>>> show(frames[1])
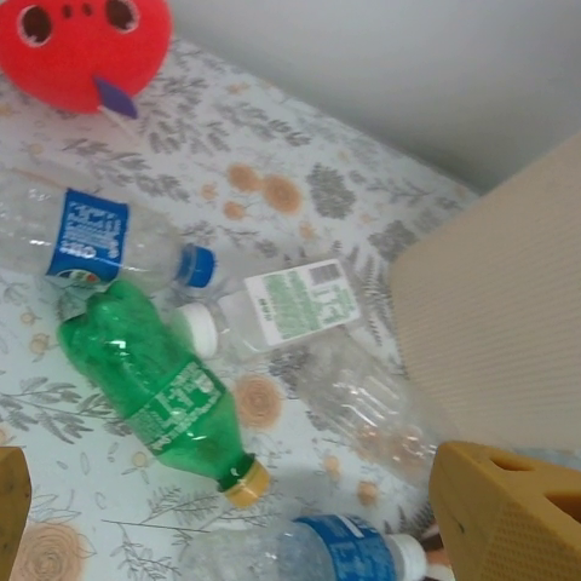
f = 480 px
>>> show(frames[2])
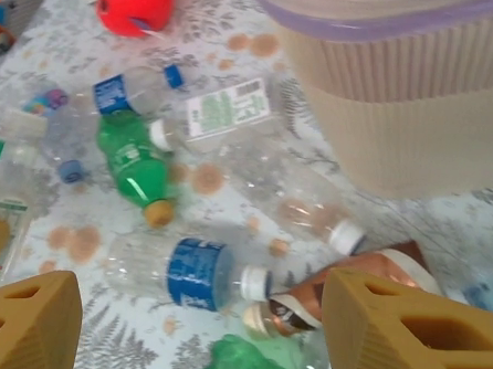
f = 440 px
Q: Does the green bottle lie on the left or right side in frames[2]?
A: Left
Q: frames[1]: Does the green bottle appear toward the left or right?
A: Left
